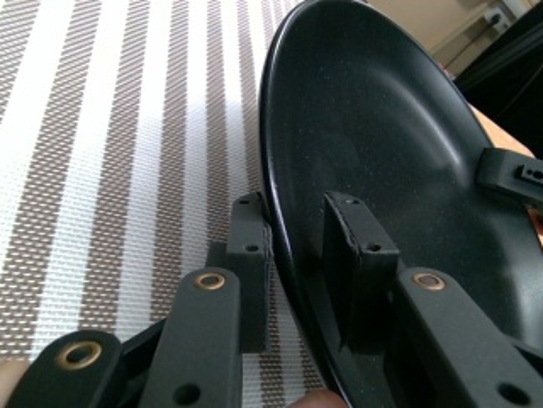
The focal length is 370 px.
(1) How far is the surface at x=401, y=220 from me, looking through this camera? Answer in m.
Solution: 0.187 m
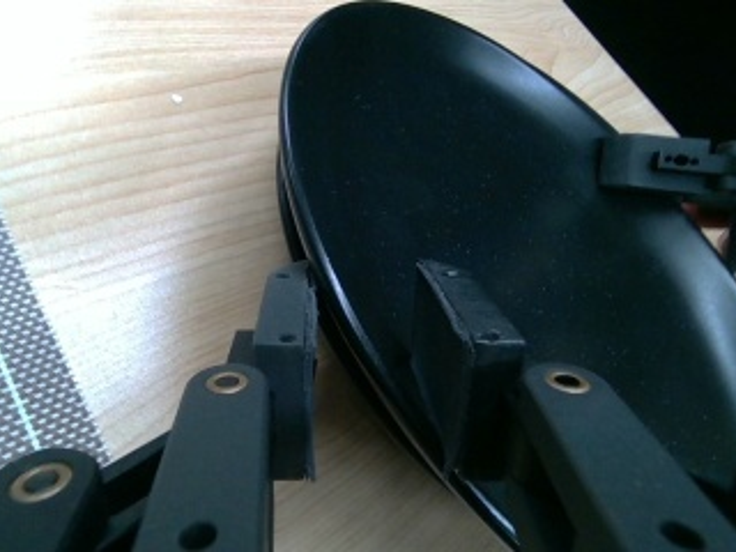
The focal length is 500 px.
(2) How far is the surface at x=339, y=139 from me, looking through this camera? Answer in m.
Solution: 0.169 m
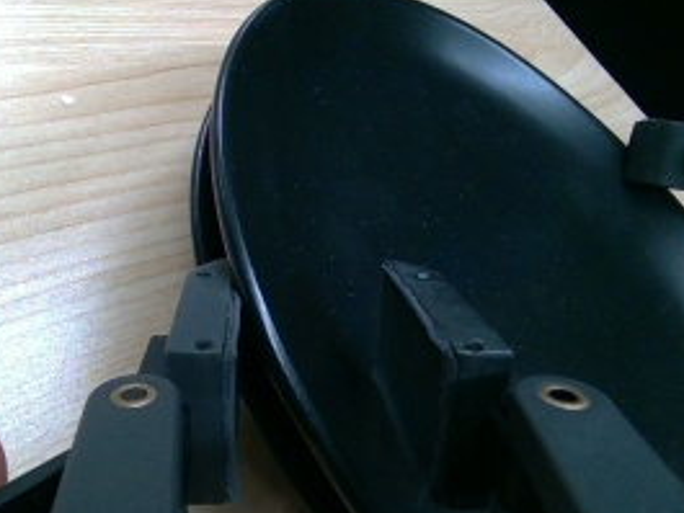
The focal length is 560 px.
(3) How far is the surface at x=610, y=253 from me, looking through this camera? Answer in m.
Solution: 0.227 m
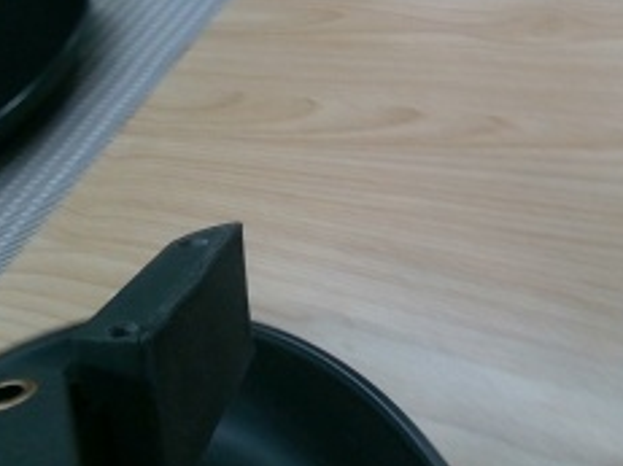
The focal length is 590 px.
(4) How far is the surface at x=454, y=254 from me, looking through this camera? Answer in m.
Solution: 0.187 m
